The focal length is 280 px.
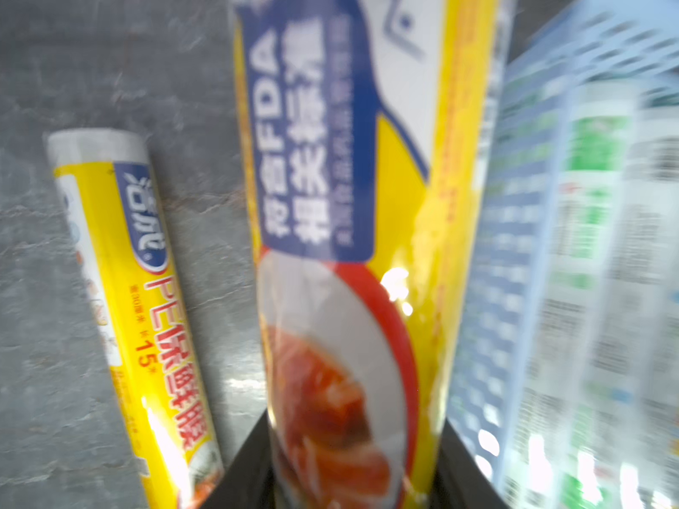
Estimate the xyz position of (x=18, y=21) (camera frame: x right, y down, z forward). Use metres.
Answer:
(-0.177, -0.120, 0.157)

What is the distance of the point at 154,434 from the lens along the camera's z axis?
15.6cm

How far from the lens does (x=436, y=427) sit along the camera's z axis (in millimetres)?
63

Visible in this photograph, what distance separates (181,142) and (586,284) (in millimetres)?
267

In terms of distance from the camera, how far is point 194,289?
18.9cm

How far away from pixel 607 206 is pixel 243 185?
22.8 centimetres

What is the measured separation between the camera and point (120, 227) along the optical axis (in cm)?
14.5

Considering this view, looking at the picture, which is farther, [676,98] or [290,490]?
[676,98]

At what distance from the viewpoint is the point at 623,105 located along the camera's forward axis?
0.167 meters

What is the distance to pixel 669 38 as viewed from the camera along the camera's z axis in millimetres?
135

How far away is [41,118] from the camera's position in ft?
0.538

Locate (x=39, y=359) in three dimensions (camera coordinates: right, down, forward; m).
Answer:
(-0.185, 0.061, 0.178)

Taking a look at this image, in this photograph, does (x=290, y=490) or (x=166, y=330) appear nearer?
(x=290, y=490)

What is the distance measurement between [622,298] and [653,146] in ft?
0.298

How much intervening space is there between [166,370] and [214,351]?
4.0 centimetres

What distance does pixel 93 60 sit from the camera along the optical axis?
0.165 meters

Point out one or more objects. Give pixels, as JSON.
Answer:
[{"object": "yellow plastic wrap roll", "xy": [353, 221]}]

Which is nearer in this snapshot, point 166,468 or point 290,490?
point 290,490
